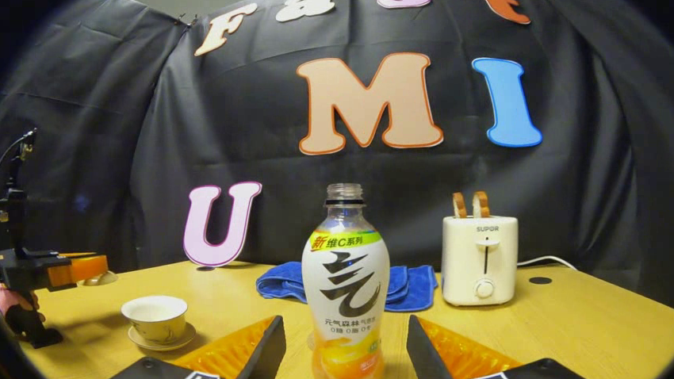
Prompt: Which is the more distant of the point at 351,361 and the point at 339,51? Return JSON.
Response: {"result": "point at 339,51"}

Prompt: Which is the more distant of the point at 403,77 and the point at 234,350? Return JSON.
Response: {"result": "point at 403,77"}

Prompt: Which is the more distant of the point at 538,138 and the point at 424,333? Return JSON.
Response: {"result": "point at 538,138"}

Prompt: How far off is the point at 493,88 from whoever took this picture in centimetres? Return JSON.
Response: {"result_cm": 60.6}

